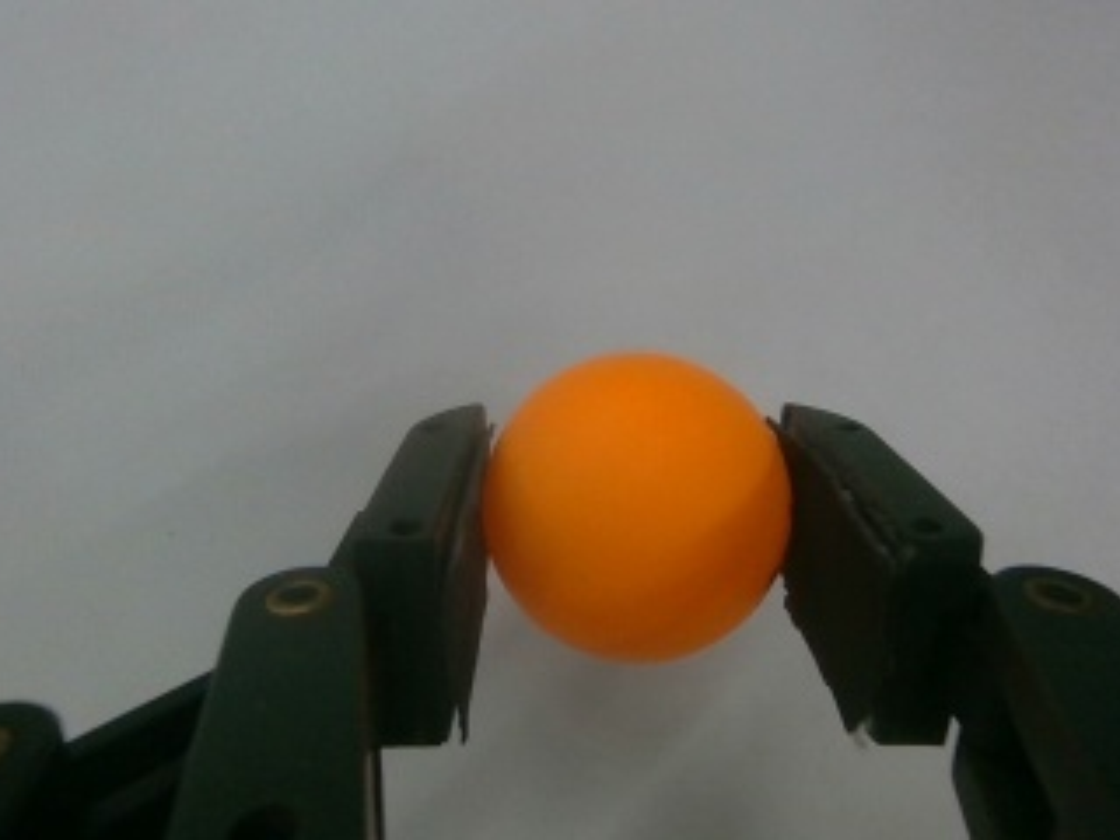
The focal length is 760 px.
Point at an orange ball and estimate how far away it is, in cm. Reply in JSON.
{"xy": [635, 491], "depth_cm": 7.6}
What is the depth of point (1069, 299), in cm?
19.5
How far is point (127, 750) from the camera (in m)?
0.06
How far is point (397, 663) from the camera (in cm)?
7.3
